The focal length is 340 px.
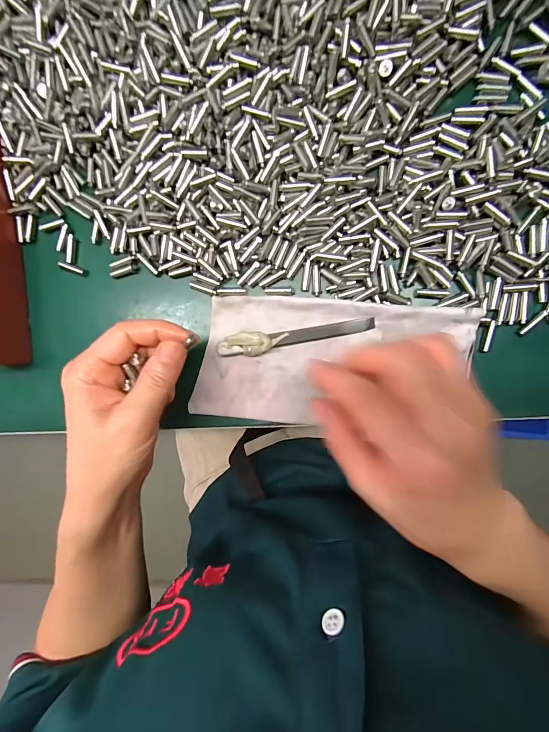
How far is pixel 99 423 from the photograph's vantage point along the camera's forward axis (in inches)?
7.15

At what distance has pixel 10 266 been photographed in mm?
258

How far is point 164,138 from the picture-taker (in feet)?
0.766

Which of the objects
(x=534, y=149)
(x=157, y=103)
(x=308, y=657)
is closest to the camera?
(x=308, y=657)

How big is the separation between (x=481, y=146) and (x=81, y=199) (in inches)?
11.26

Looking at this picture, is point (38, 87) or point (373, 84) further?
point (38, 87)

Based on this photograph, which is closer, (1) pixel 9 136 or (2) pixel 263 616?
(2) pixel 263 616

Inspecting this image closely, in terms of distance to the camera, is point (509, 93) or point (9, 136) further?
point (9, 136)

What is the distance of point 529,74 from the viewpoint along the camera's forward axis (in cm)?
21.6

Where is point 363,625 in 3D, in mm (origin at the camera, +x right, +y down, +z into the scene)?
(38, 111, 144)

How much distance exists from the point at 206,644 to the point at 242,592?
28 mm

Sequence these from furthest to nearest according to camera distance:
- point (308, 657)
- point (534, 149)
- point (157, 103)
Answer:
point (157, 103)
point (534, 149)
point (308, 657)

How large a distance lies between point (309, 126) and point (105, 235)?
0.549ft

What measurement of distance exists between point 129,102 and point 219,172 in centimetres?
8.3

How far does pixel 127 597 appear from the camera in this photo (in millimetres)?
252

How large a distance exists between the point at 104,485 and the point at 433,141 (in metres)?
0.296

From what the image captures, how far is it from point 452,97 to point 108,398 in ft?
0.968

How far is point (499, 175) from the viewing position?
21.8 cm

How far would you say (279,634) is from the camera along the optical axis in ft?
0.498

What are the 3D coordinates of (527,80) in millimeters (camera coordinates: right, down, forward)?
(161, -182, 215)

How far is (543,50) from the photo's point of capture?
0.699 ft

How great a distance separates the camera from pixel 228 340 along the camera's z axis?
235 millimetres

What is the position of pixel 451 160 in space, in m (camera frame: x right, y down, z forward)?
(0.118, -0.137, 0.224)
